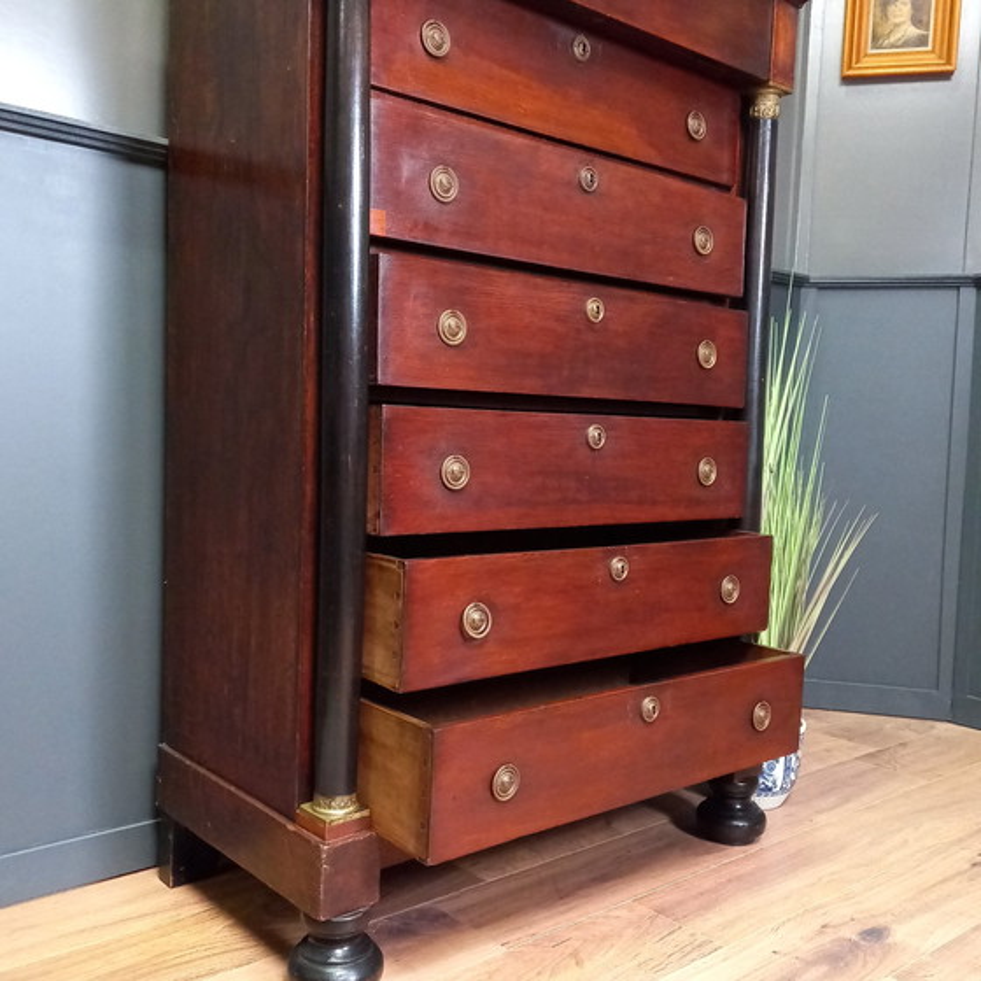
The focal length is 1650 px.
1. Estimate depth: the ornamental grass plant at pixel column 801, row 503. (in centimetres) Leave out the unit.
358.5
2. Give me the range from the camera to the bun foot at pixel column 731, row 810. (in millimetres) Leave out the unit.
2937
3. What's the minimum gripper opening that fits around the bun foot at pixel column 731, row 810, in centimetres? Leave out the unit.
13.1
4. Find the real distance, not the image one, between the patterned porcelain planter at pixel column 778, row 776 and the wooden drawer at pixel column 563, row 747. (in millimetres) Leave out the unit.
765
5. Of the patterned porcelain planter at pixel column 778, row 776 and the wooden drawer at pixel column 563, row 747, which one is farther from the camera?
patterned porcelain planter
